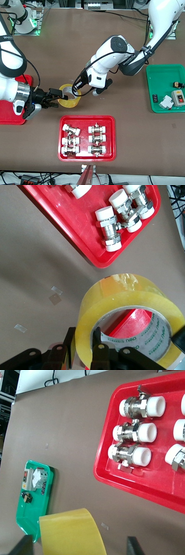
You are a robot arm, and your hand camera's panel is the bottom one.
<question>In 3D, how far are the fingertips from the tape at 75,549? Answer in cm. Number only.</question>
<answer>1.3</answer>
